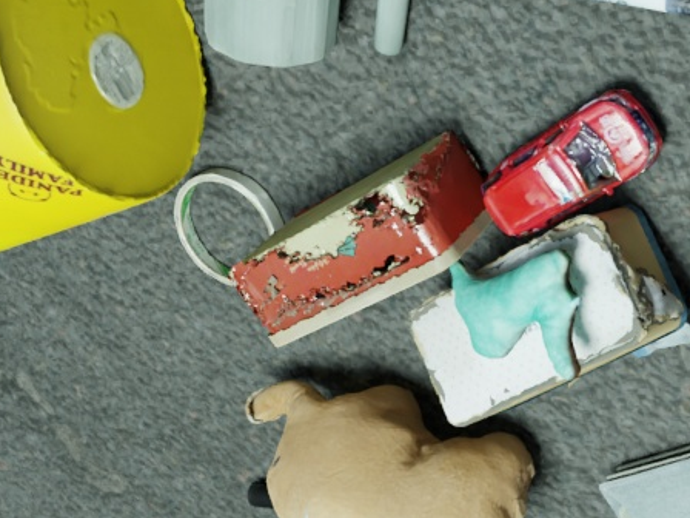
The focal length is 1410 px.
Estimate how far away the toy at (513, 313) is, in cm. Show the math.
Edges: (561, 250), (561, 380)
Physical size ≈ 7.5 cm
Apparent size = 380 − 250 = 130 px
Distance from the camera = focal length × physical size ÷ apparent size = 1410 × 7.5 ÷ 130 = 81.3 cm
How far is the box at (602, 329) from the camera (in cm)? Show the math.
Edges: (421, 361), (663, 259)
Physical size ≈ 16.1 cm
Apparent size = √((663 − 421)² + (361 − 259)²) = 263 px
Distance from the camera = focal length × physical size ÷ apparent size = 1410 × 16.1 ÷ 263 = 86.3 cm
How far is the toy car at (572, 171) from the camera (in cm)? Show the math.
Edges: (490, 217), (651, 112)
Physical size ≈ 11.2 cm
Apparent size = √((651 − 490)² + (217 − 112)²) = 192 px
Distance from the camera = focal length × physical size ÷ apparent size = 1410 × 11.2 ÷ 192 = 82.2 cm
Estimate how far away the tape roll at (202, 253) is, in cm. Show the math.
Edges: (195, 173), (270, 235)
Physical size ≈ 6.7 cm
Apparent size = √((270 − 195)² + (235 − 173)²) = 97 px
Distance from the camera = focal length × physical size ÷ apparent size = 1410 × 6.7 ÷ 97 = 97.4 cm
